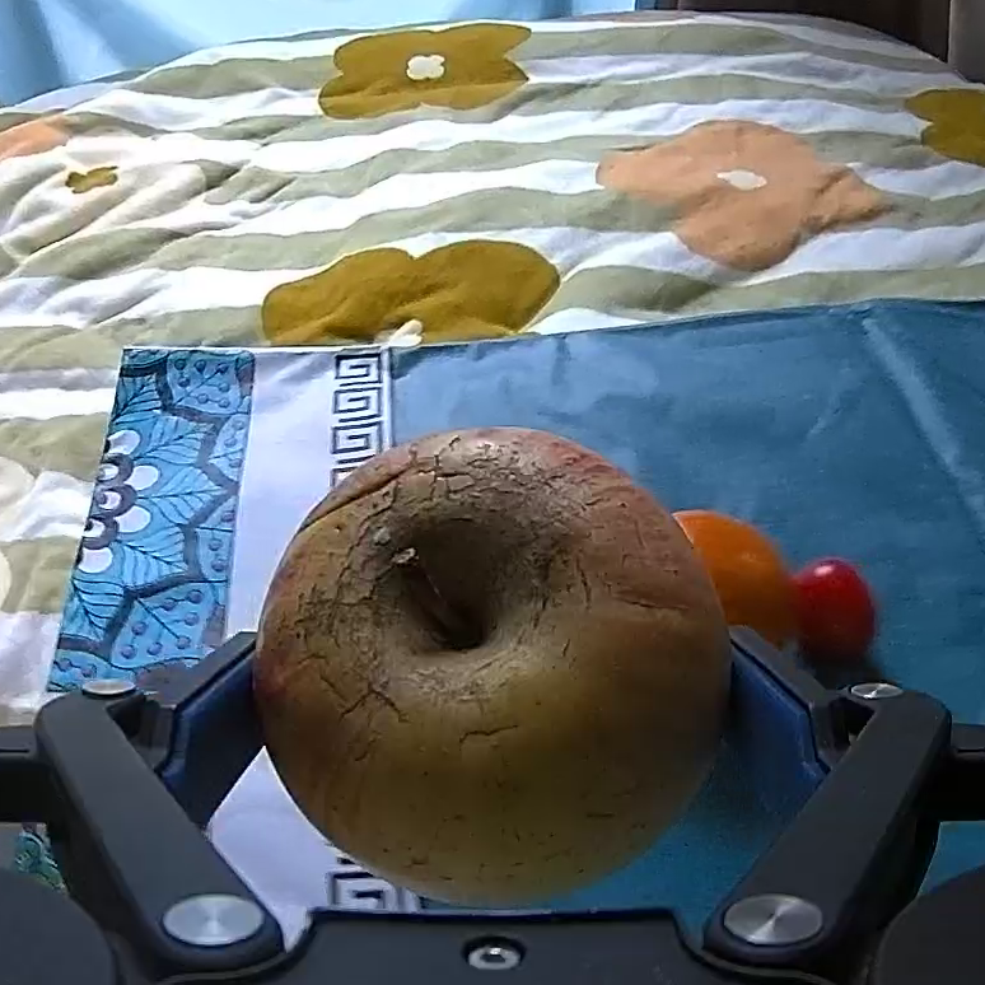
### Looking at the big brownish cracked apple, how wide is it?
Approximately 6.4 cm

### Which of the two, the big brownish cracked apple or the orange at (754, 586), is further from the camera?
The orange

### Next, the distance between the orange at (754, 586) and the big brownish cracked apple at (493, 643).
Approximately 18.5 cm

